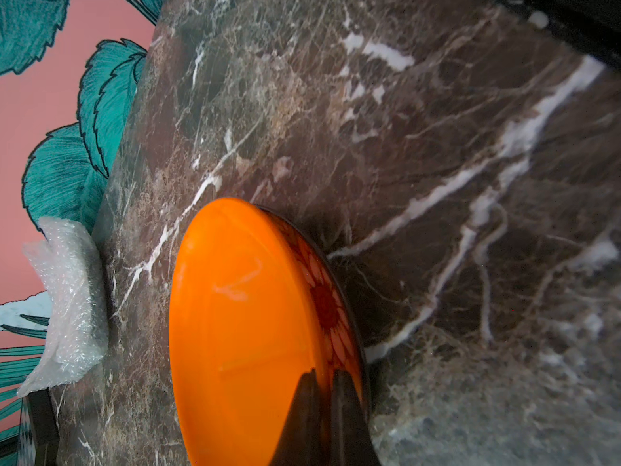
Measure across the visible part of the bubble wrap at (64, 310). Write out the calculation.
Real size ≈ 20.2 cm
Opposite edges: (61, 384), (68, 220)
Size in the image = √((68 - 61)² + (384 - 220)²) = 164 px
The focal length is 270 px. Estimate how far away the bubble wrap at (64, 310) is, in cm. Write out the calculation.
Depth = focal length × real size / size in the image = 270 × 20.2 / 164 = 33.3 cm
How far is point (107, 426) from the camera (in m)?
0.332
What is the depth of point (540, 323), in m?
0.087
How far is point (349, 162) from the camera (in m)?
0.128
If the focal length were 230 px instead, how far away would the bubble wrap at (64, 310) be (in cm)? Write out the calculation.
Depth = focal length × real size / size in the image = 230 × 20.2 / 164 = 28.3 cm
